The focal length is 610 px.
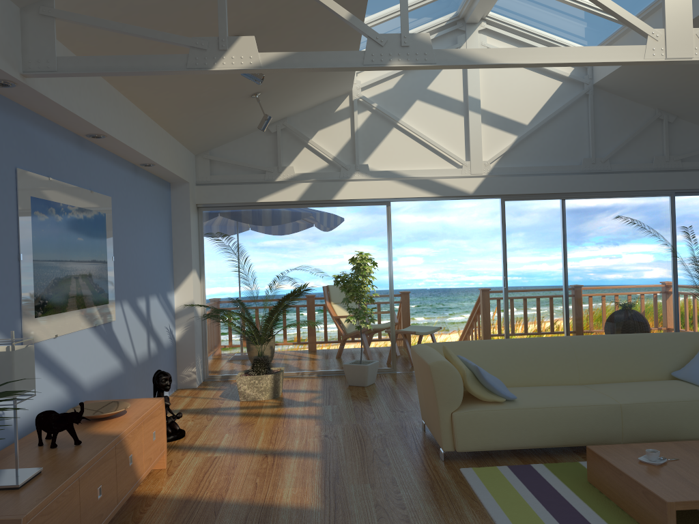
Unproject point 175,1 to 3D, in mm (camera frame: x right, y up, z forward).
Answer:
(-976, 1464, 3402)

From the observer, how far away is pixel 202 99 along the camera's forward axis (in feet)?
16.8

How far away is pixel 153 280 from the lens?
570 cm

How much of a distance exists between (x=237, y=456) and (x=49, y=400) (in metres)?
1.26

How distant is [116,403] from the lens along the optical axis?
3.59 metres

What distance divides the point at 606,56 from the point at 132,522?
3349mm

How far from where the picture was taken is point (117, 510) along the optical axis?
2.99 meters

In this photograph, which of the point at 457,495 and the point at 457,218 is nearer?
the point at 457,495

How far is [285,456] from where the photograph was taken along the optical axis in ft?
13.4

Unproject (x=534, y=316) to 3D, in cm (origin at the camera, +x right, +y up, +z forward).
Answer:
(215, -63, 701)

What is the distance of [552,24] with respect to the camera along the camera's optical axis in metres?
6.64

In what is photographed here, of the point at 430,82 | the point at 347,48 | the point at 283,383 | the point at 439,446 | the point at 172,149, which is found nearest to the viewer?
the point at 439,446

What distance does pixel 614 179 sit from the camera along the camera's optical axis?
699 cm

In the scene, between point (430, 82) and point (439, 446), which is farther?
point (430, 82)

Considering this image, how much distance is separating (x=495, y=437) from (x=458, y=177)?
3837 millimetres

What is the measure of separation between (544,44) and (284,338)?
179 inches

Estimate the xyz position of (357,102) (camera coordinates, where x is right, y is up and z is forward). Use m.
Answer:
(0.09, 1.83, 6.95)

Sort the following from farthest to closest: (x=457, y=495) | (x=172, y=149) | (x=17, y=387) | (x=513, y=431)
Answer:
(x=172, y=149) > (x=513, y=431) > (x=457, y=495) > (x=17, y=387)

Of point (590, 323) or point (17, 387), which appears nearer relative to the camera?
point (17, 387)

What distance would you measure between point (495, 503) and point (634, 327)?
4714 millimetres

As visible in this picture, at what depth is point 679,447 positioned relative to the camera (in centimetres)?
333

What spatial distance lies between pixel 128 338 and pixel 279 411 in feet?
4.69

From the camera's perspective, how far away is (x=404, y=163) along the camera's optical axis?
698cm
